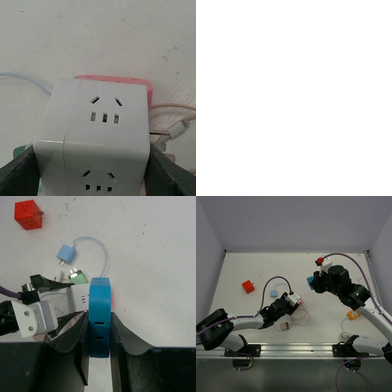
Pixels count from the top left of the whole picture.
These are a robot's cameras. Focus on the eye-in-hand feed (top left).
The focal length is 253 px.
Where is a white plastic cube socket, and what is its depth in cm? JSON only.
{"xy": [104, 124], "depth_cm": 13.3}
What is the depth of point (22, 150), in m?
0.218
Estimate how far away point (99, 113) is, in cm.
13.9
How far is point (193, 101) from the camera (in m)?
0.227
